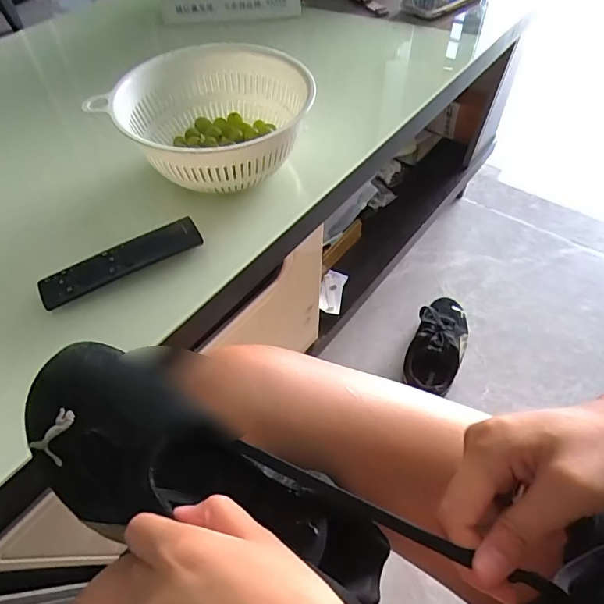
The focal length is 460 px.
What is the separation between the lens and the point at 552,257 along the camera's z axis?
1082 mm

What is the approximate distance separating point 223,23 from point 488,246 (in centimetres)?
74.6

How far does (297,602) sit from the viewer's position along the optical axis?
0.173m

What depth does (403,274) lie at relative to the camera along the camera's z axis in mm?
1038

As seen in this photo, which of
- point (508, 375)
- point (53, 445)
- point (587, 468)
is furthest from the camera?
point (508, 375)

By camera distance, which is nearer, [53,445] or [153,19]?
[53,445]

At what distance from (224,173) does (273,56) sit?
0.169 metres

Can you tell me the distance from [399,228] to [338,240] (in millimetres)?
203

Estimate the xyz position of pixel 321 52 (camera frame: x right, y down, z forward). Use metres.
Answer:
(0.040, -0.495, 0.911)

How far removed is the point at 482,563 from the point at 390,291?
2.664 feet

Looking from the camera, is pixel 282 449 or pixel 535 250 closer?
pixel 282 449

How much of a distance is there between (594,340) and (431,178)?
0.471 metres

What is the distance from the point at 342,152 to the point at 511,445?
1.326 meters

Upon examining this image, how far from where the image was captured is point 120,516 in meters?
0.247

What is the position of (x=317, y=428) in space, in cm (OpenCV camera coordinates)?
(1.0, 8.5, 30.9)

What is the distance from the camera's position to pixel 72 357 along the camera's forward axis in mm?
250

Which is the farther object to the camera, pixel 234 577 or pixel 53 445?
pixel 53 445

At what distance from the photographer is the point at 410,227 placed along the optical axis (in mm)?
952

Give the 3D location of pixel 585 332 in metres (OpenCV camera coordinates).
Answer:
(0.581, 0.062, 0.940)

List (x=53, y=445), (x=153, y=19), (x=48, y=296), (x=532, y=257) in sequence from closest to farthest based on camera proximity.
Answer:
(x=53, y=445) < (x=48, y=296) < (x=153, y=19) < (x=532, y=257)

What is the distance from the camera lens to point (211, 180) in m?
0.449

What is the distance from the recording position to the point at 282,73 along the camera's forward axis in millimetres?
525

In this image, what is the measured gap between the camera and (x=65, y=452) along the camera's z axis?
0.244 m
